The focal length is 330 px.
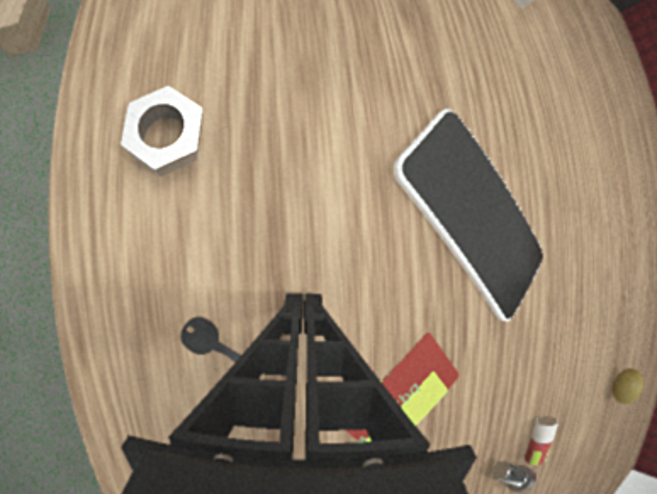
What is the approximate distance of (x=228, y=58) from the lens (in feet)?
0.55

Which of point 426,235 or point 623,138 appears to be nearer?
point 426,235

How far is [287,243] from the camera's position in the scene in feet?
0.59

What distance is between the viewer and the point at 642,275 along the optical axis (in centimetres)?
39.7

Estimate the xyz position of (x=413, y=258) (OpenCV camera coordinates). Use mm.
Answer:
(55, 8, 210)

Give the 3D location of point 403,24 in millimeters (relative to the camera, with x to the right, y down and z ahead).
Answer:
(63, -172, 213)

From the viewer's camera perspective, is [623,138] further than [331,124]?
Yes

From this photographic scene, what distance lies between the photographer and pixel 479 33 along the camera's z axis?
0.803 feet

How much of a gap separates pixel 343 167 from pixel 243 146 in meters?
0.06

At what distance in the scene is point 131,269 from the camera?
15.2 cm

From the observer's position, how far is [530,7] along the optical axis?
29.0cm

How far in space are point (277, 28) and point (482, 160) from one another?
17.4 cm

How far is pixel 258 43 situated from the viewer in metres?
0.17

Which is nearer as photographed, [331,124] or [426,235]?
[331,124]

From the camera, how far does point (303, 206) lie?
0.18 m

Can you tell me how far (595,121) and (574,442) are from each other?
442 mm

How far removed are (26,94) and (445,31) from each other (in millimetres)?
1374
